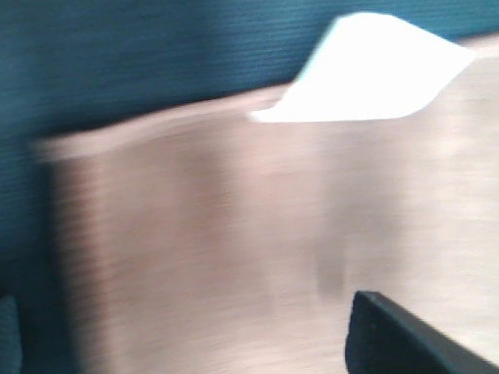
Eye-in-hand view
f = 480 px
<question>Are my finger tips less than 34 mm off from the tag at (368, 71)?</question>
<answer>no</answer>
